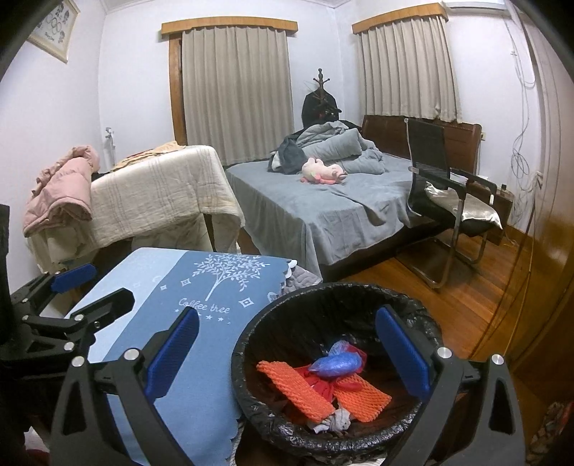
The camera sees point (290, 79) at a depth of 8.2 feet.
A straight line from point (335, 61) to the black-lined bin @ (333, 362) would be 12.8 feet long.
Weighing the black-lined bin @ (333, 362) against point (246, 405) for camera distance, the nearer is point (246, 405).
Of point (259, 84) and point (415, 111), the camera is closer to point (415, 111).
In the real scene, point (310, 333) and point (359, 123) are separated by 10.9 feet, point to point.
From where the picture was taken, point (310, 333) is about 1.4 feet away.
Measured in 3D, the distance from point (246, 405) to point (290, 79) is 11.2 feet.
